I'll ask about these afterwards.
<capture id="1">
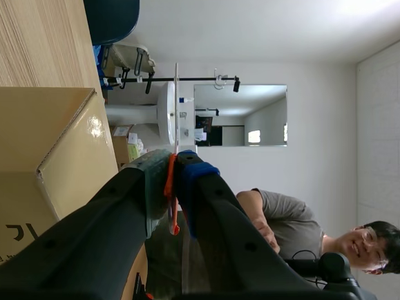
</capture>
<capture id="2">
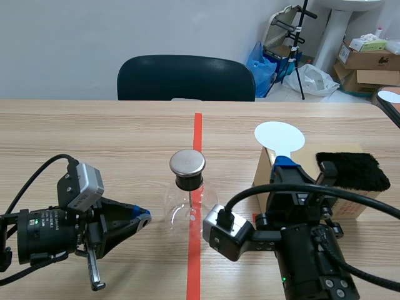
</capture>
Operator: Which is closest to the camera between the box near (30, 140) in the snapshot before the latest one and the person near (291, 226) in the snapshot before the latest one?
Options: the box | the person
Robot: the box
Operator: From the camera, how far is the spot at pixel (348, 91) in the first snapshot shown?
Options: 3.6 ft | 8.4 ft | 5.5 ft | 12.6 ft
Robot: 8.4 ft
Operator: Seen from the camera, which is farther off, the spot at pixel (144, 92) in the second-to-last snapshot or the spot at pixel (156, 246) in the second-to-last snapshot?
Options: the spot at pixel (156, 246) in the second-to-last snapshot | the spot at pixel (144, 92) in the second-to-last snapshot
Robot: the spot at pixel (144, 92) in the second-to-last snapshot
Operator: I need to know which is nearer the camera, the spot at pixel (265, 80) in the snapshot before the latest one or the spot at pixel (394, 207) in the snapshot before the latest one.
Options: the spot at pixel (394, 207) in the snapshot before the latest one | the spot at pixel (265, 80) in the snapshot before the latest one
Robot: the spot at pixel (394, 207) in the snapshot before the latest one
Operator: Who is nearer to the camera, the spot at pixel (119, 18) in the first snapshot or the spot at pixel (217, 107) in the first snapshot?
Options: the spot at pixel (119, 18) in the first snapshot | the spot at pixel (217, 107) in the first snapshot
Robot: the spot at pixel (119, 18) in the first snapshot
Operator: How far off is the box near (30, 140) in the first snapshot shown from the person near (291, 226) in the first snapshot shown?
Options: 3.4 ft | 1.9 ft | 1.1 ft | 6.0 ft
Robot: 3.4 ft
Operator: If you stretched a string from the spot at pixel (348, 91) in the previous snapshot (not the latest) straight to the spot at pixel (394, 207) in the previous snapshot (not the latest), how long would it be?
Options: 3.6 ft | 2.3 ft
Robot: 3.6 ft
